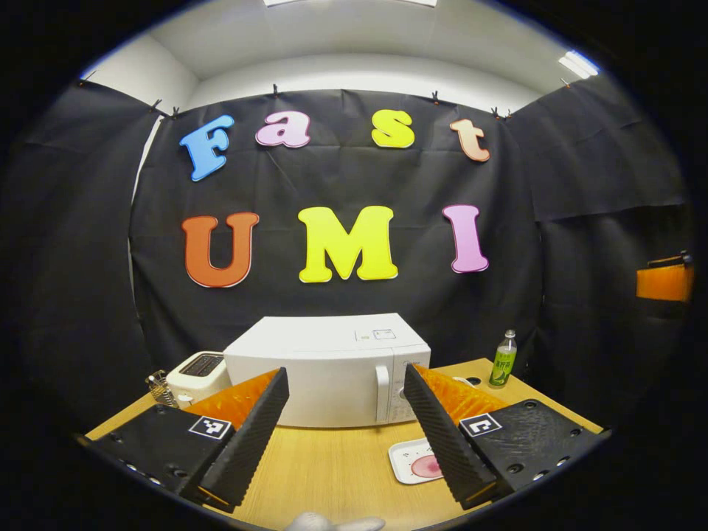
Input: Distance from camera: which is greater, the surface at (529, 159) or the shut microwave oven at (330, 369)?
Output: the surface at (529, 159)
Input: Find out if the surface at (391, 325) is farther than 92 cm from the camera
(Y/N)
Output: N
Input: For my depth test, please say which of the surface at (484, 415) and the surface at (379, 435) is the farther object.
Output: the surface at (379, 435)
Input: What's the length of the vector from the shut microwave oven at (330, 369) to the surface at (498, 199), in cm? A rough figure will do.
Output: 102 cm
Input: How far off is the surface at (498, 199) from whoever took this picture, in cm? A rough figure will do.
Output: 88 cm
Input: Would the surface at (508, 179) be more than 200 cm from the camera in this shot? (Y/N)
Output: N
